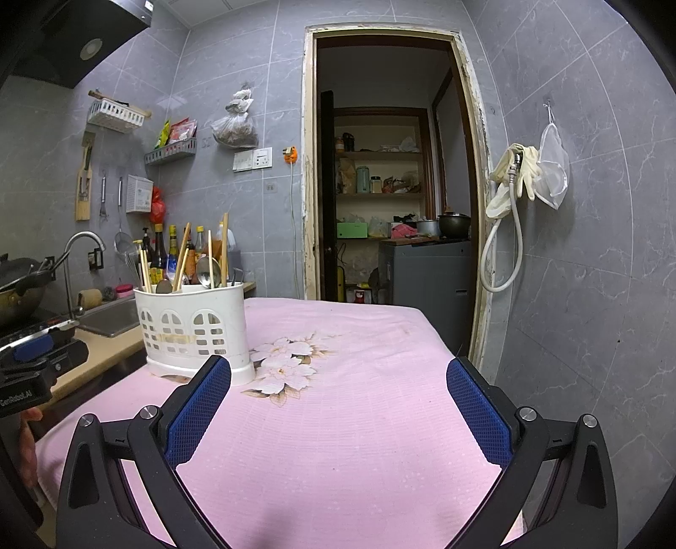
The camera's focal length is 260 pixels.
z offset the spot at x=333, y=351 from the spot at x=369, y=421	7 inches
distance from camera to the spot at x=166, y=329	11 inches
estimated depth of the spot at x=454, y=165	61 inches
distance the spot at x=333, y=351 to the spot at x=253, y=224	29 inches
